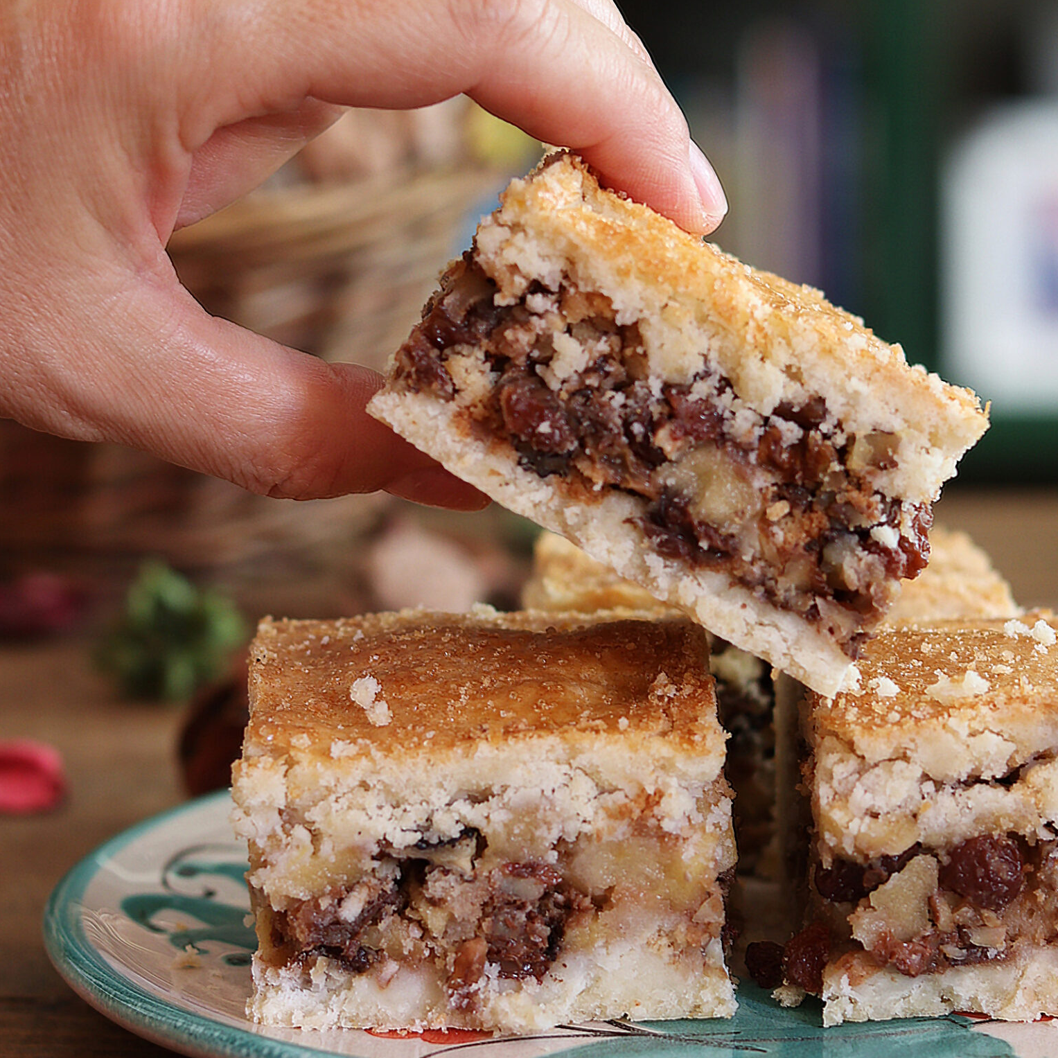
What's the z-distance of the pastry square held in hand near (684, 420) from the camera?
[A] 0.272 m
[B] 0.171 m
A
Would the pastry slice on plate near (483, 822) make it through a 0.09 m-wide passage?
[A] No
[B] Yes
B
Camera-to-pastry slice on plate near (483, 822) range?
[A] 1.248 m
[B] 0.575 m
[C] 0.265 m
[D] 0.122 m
C
